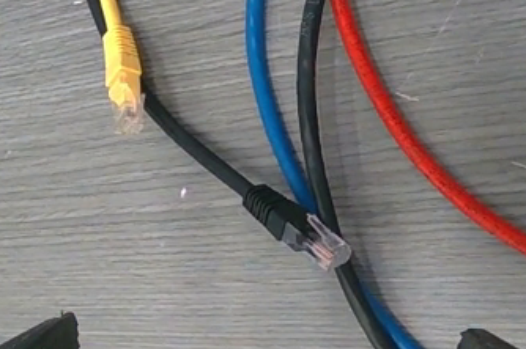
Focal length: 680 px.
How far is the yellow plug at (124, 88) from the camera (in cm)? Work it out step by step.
Actual span ≈ 4.2 cm
Edges: (119, 25), (128, 132)
Span in pixels = √((128 - 119)² + (132 - 25)²) = 107 px
Distance from the camera = focal length · actual span / span in pixels = 680 · 4.2 / 107 = 26.7 cm
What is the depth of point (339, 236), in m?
0.234
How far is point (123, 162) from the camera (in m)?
0.282
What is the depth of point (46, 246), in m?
0.307
